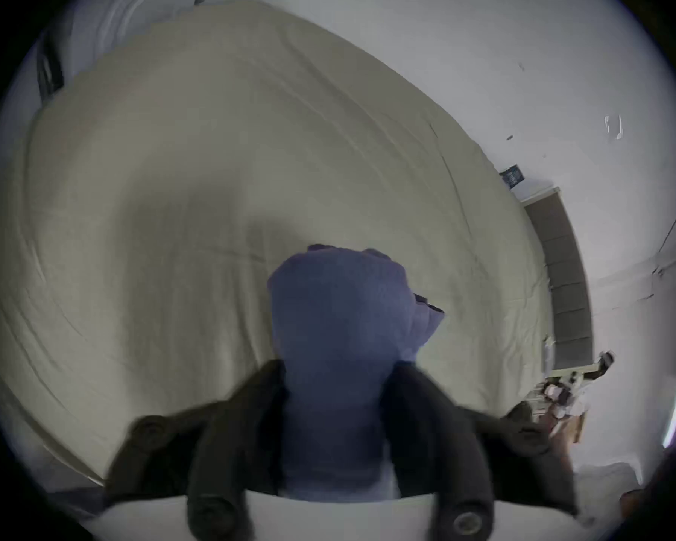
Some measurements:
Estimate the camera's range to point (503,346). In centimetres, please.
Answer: Roughly 38.5 centimetres.
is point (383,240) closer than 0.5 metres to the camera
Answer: Yes.
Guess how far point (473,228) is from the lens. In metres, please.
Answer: Roughly 0.408 metres.
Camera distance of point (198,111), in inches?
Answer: Roughly 6.5 inches.
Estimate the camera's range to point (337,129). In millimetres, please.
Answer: Roughly 261 millimetres.
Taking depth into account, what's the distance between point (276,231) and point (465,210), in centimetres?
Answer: Roughly 41.7 centimetres.
